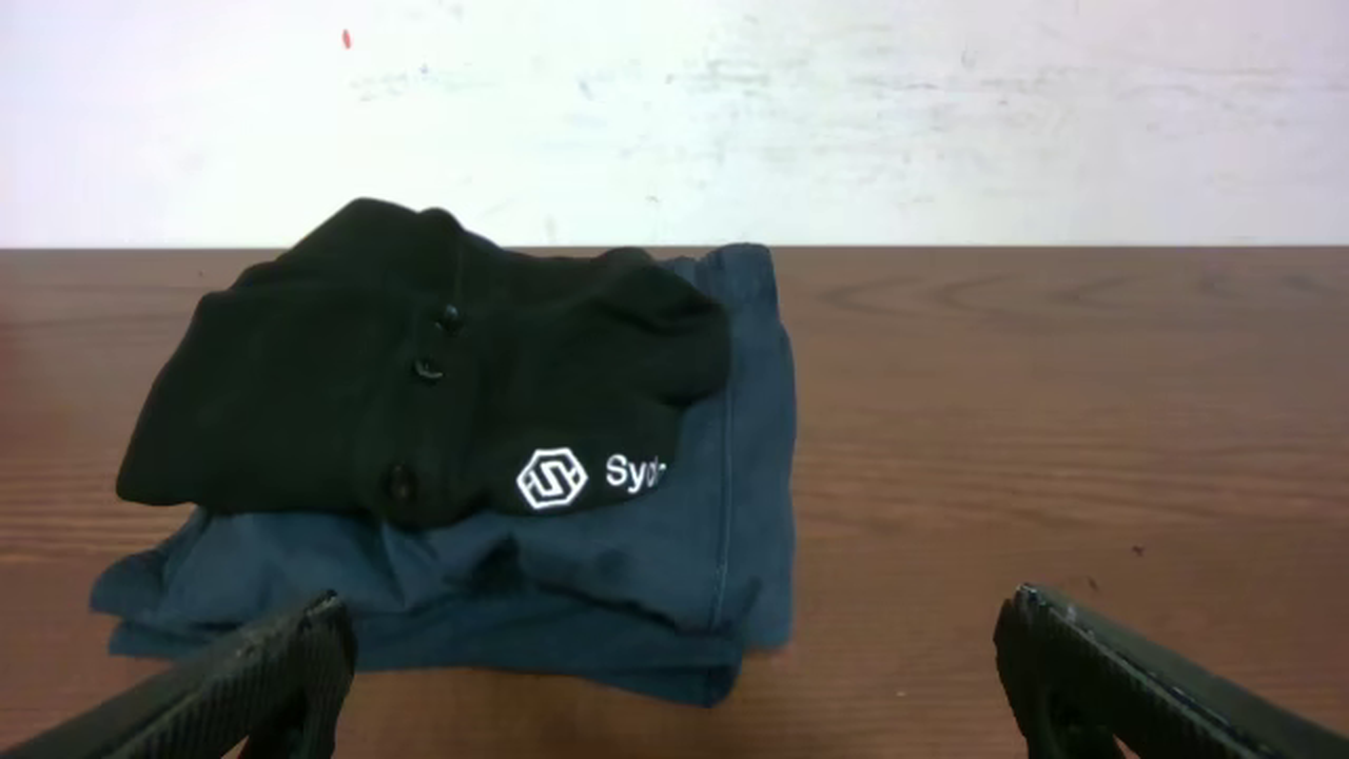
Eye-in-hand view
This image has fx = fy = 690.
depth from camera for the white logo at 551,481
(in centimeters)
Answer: 23.9 centimeters
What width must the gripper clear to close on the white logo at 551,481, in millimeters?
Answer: 22 millimeters
